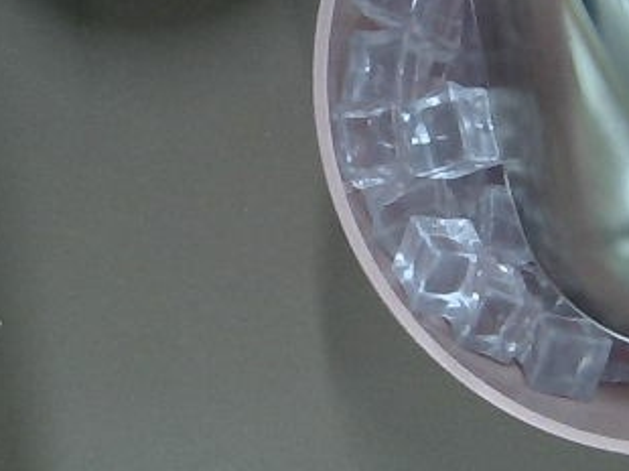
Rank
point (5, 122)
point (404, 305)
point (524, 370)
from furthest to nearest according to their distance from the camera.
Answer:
point (5, 122)
point (524, 370)
point (404, 305)

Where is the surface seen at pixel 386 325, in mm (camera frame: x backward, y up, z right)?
(-341, -33, 26)

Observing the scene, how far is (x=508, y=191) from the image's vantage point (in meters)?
0.28

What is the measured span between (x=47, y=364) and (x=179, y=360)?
0.05m

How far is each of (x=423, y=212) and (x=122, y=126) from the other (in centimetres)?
11.6

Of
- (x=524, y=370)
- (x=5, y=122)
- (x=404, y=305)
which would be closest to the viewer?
(x=404, y=305)

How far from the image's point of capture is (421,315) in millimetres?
262

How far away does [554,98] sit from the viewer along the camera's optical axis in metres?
0.27

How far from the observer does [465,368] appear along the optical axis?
0.823 feet

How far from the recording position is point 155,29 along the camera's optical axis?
329mm

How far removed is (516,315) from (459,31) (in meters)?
0.09

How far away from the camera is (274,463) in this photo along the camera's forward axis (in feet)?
1.10

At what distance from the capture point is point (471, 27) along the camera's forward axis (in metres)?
0.29

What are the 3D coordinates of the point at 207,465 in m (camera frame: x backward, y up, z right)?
(-0.334, -0.083, -0.038)

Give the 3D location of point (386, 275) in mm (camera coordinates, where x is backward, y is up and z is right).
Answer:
(-251, -11, 19)

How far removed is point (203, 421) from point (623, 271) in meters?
0.16

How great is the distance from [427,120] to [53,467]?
0.18 metres

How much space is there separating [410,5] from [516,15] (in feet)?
0.10

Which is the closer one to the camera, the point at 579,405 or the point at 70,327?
the point at 579,405

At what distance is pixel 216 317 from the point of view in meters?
0.33

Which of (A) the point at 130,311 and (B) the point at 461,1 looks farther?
(A) the point at 130,311

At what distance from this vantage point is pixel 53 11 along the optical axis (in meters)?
0.33
